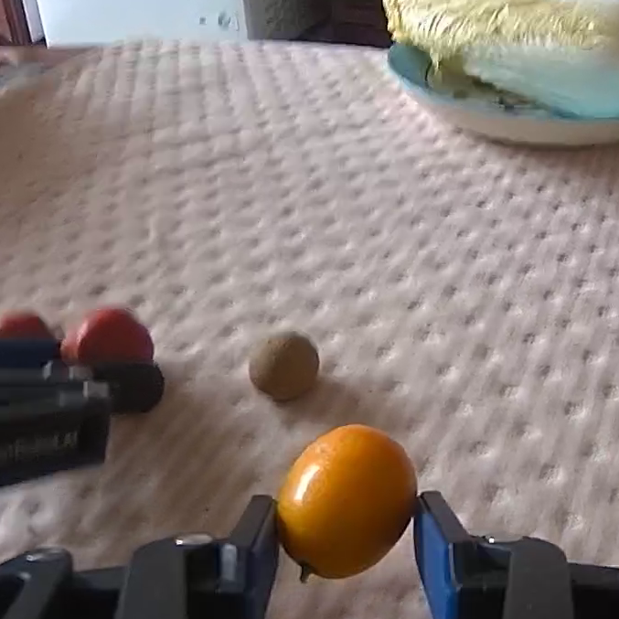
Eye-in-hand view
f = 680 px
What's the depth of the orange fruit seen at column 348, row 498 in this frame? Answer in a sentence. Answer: The orange fruit seen at column 348, row 498 has a depth from the camera of 5 inches.
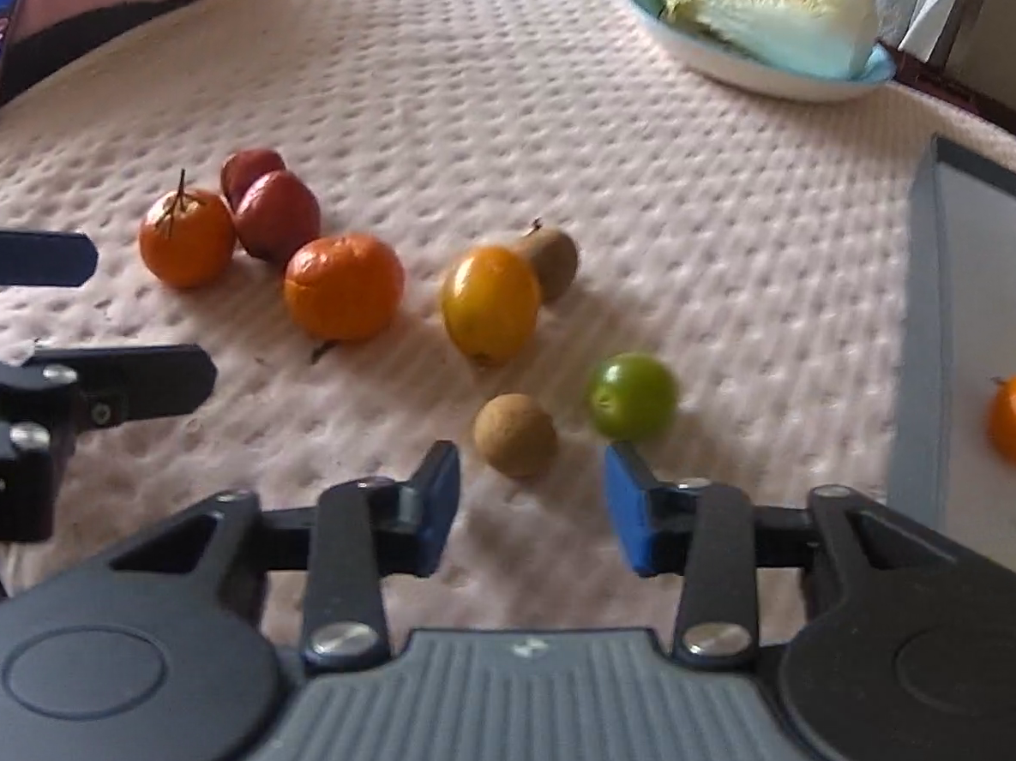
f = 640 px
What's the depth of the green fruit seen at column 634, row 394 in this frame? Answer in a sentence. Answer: The green fruit seen at column 634, row 394 has a depth from the camera of 7 inches.
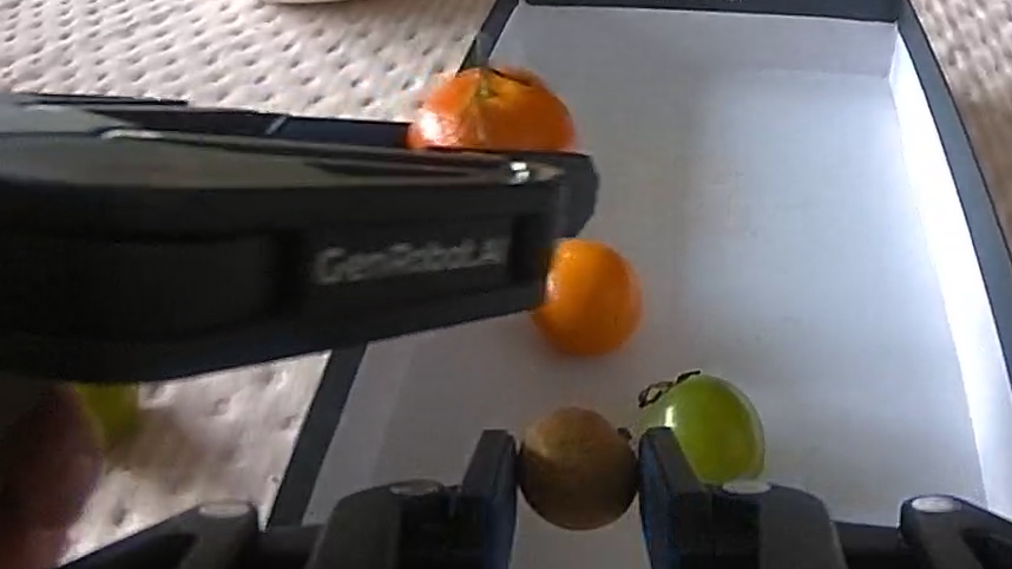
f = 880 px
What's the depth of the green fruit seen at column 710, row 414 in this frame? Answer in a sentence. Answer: The green fruit seen at column 710, row 414 has a depth from the camera of 8 inches.
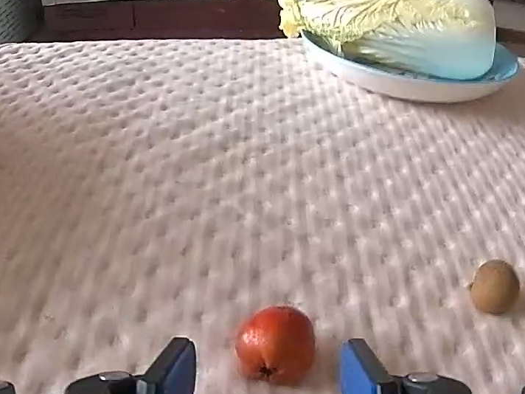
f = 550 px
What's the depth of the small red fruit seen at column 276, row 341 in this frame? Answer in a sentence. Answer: The small red fruit seen at column 276, row 341 has a depth from the camera of 8 inches.
